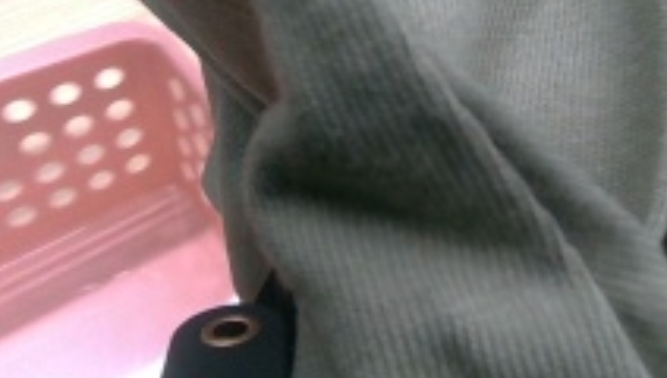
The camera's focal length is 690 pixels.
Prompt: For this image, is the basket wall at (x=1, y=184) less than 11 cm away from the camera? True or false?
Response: false

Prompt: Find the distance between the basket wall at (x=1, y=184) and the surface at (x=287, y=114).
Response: I'd say 23.6 cm.

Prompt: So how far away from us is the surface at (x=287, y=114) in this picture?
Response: The camera is 6.4 cm from the surface at (x=287, y=114).

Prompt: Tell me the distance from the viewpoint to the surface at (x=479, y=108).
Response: About 6.0 cm from the camera.

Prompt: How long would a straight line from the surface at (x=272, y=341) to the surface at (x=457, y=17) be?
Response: Roughly 3.9 cm.

